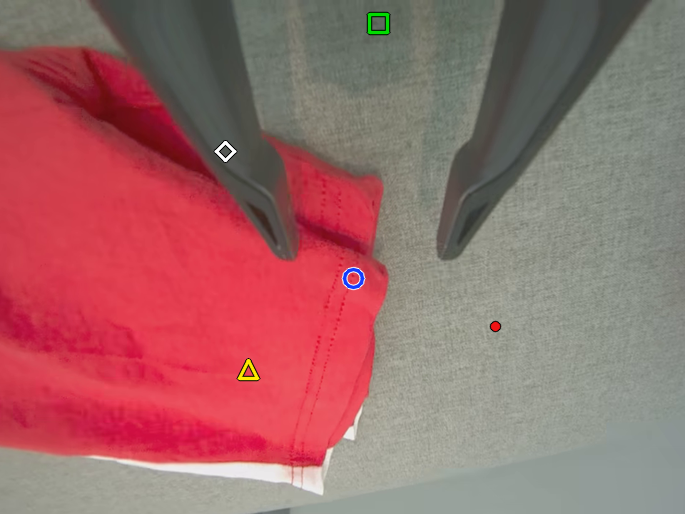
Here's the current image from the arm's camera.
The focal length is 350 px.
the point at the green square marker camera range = 10.7cm
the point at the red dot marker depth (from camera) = 15.7cm
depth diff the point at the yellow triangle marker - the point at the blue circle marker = 2.6cm
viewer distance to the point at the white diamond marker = 7.1cm
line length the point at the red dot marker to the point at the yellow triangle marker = 11.1cm
